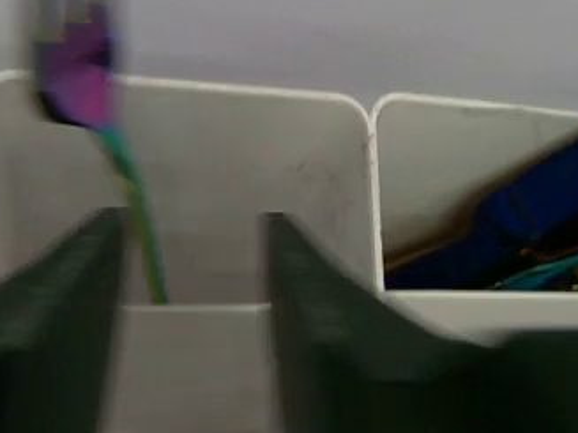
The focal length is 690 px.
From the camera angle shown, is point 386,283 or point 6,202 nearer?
point 6,202

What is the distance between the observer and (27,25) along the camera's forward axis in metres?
0.280

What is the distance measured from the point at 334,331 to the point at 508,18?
1.014ft

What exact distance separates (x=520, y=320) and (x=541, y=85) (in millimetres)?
250

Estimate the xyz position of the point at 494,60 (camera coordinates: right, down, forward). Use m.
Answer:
(0.111, -0.085, 0.382)

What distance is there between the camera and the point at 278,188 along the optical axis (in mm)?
192

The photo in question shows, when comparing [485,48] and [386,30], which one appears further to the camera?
[485,48]

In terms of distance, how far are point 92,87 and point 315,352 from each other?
3.29 inches

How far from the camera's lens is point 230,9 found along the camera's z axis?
301 mm

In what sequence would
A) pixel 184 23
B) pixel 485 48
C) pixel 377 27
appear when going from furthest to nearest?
pixel 485 48 > pixel 377 27 > pixel 184 23

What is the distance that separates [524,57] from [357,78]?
0.307 feet

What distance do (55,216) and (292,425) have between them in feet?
0.361

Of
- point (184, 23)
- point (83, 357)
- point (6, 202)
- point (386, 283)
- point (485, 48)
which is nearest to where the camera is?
point (83, 357)

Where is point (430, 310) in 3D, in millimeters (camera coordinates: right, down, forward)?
(36, 24, 187)

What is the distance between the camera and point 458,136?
8.02 inches

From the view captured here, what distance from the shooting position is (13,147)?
152 mm

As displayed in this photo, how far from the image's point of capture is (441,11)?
0.336 meters

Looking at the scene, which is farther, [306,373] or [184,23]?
[184,23]

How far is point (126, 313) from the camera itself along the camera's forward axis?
159 mm

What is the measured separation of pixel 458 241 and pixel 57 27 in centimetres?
15.0

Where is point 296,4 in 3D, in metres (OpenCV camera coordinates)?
(0.003, -0.096, 0.308)

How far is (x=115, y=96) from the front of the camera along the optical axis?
0.510 ft

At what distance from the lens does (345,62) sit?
0.355 m
